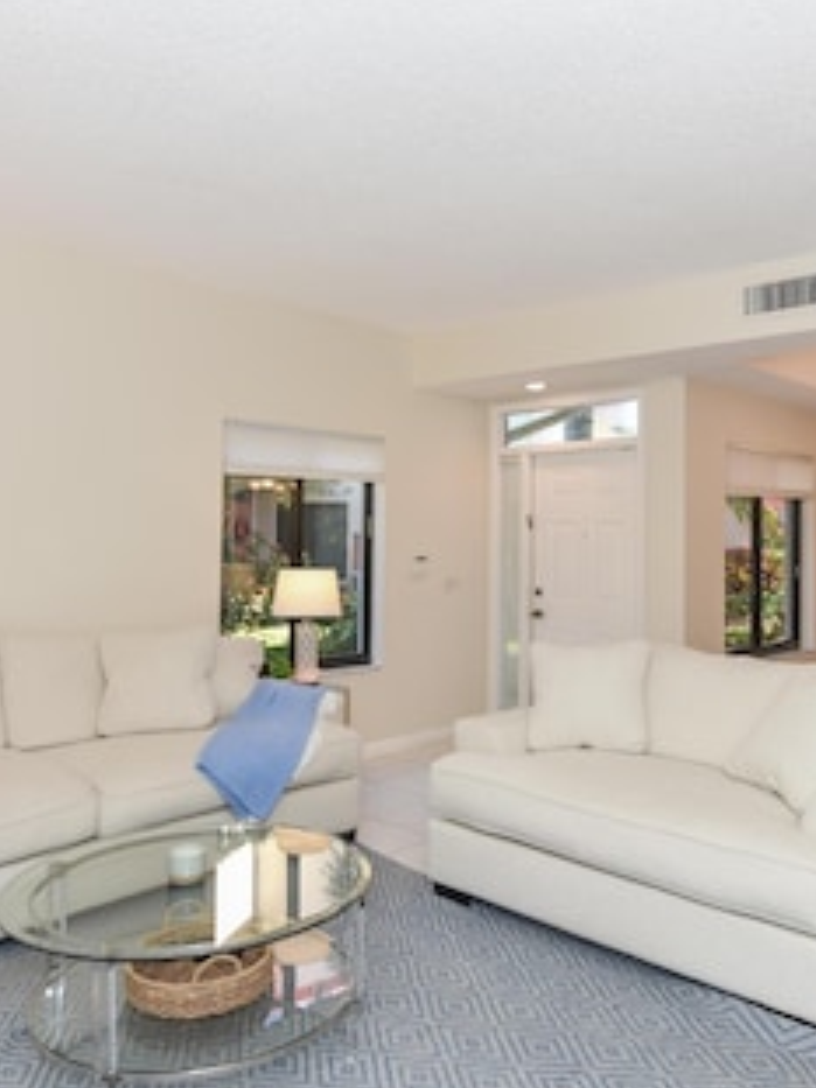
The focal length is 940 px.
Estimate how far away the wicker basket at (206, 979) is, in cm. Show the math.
Opposite edges: (124, 997), (273, 978)
Physical span ~ 37.7 cm
Span in the image = sqrt((273 - 124)**2 + (997 - 978)**2) = 150 px
Depth = focal length * physical span / span in the image = 940 * 37.7 / 150 = 236.3 cm
